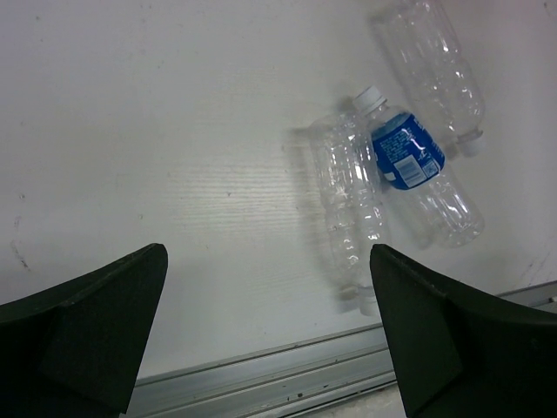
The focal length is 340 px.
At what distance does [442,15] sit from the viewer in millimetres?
424

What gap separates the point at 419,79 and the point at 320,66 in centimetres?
14.2

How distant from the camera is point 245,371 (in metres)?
0.339

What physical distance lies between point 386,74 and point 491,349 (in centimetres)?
42.2

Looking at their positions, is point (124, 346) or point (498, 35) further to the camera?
point (498, 35)

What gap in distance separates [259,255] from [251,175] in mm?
83

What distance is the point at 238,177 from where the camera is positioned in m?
0.345

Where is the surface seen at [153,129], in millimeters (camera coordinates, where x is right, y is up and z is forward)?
(-119, 79, 316)

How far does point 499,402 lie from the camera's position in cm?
6.7

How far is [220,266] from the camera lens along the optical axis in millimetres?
333

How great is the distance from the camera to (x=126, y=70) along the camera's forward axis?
0.309 metres

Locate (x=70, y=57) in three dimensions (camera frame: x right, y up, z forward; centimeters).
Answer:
(-18.4, 13.6, 29.2)

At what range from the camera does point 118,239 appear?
11.82 inches

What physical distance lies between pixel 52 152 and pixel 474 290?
0.320 m

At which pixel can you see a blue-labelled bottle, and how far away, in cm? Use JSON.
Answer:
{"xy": [418, 174], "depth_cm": 36.3}

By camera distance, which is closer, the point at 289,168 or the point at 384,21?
the point at 289,168

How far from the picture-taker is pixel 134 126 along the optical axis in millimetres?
309

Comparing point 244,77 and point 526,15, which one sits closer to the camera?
point 244,77

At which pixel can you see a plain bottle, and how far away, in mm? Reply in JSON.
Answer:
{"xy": [348, 205], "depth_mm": 391}
